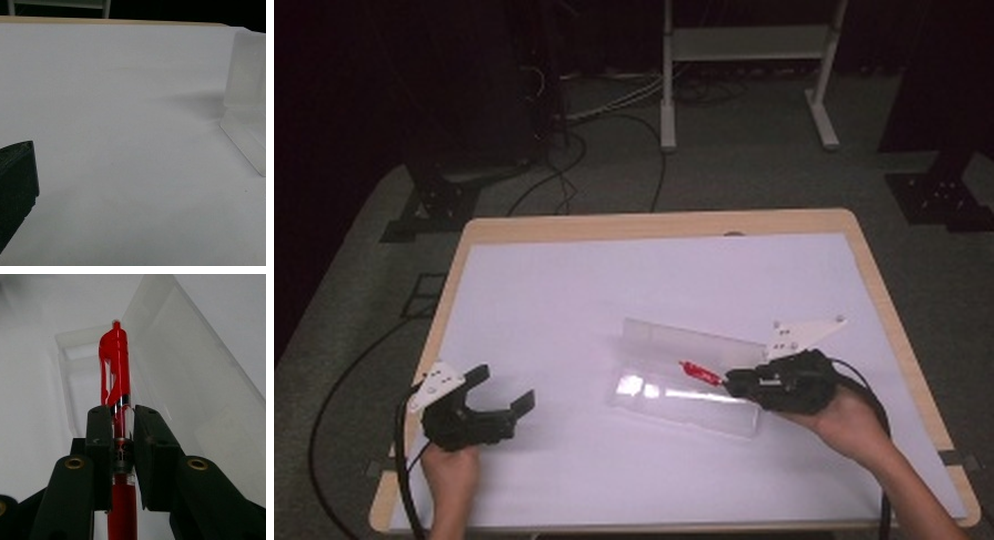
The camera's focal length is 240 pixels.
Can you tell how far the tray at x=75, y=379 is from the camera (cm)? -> Around 23.9 centimeters.
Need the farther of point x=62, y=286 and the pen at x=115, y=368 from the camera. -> Point x=62, y=286.
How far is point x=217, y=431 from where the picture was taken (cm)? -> Around 15.8 centimeters.
